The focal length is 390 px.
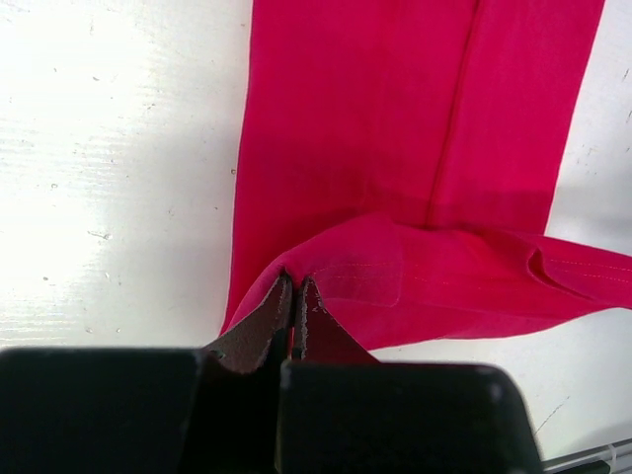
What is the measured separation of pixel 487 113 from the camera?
0.867 feet

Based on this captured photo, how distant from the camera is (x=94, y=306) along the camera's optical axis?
0.209m

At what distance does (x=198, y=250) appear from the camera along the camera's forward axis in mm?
222

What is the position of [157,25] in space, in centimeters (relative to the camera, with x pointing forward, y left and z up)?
(18.4, 7.6, 10.3)

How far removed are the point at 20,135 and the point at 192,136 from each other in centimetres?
7.7

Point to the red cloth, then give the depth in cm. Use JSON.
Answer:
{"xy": [395, 148], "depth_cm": 24.7}

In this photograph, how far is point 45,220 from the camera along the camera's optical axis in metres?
0.189

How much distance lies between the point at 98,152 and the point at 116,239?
0.045 m

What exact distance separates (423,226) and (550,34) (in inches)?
6.34

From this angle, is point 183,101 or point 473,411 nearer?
point 473,411

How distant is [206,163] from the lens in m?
0.211

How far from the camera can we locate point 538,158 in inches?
11.62

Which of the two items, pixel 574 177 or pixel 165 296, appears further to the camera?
pixel 574 177

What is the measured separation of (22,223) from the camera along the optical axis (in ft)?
0.609

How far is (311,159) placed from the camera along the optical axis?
0.227 meters

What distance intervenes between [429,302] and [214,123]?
0.163 meters

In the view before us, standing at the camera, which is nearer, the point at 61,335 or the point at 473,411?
the point at 473,411

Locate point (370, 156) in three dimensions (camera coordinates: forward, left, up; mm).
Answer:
(241, -35, 52)
